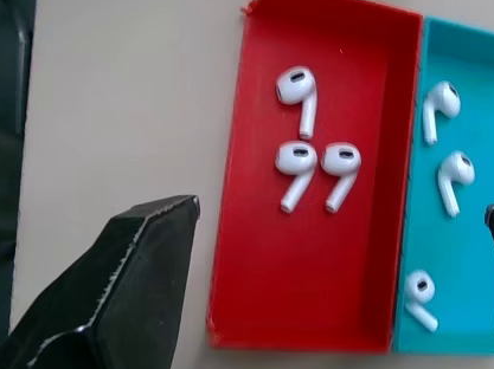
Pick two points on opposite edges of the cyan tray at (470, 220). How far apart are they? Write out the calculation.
Physical size ~ 14.8 cm
Endpoints: (459, 354), (488, 32)
Size in the image = sqrt((488 - 459)**2 + (354 - 32)**2) = 323 px
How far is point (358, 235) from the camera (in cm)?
22.0
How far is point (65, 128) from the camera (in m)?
0.192
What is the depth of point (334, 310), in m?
0.214
